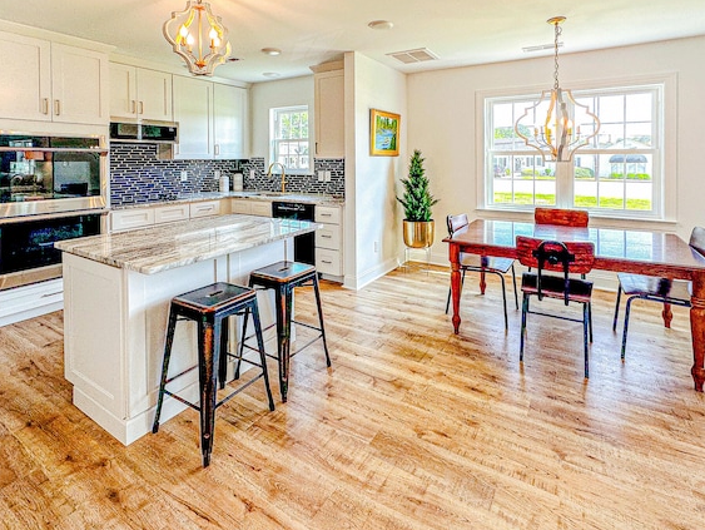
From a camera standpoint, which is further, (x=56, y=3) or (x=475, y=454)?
(x=56, y=3)

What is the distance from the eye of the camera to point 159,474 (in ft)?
6.51

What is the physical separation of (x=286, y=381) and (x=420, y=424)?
789 millimetres

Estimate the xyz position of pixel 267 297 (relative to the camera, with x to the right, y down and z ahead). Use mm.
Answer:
(-577, 221, 3086)

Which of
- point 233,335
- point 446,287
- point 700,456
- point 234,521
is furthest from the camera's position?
point 446,287

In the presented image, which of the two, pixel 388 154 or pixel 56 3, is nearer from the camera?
pixel 56 3

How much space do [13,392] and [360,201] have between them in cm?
340

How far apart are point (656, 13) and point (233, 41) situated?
11.5 feet

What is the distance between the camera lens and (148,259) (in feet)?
6.79

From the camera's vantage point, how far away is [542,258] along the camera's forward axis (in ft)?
9.60

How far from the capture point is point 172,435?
2283mm

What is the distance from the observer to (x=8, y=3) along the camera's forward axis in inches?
126

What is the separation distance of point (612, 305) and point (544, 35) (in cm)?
257

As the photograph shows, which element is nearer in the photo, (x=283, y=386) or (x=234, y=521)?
(x=234, y=521)

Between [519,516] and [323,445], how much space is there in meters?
0.91

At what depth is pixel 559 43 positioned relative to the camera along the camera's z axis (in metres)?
4.33

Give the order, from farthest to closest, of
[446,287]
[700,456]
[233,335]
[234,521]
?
[446,287] > [233,335] > [700,456] > [234,521]

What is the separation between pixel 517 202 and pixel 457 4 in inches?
104

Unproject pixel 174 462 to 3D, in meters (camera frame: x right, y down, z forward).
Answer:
(-0.81, 0.90, 2.07)

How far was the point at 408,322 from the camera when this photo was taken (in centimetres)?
390

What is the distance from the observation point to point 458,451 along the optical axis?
7.05ft

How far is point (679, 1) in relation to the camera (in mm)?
3278

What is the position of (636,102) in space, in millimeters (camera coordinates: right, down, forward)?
(2861, -1637, 4582)
